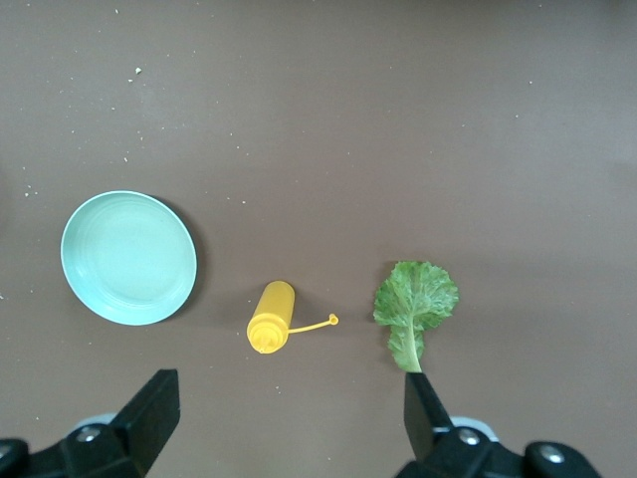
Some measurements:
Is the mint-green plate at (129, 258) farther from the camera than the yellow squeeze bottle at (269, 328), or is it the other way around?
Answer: The more distant is the mint-green plate.
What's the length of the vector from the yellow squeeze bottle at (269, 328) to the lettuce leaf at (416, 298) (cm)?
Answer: Around 23.6 cm.
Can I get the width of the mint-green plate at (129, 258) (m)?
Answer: Somewhere near 0.195 m.
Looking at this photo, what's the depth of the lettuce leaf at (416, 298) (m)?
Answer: Roughly 0.557 m.
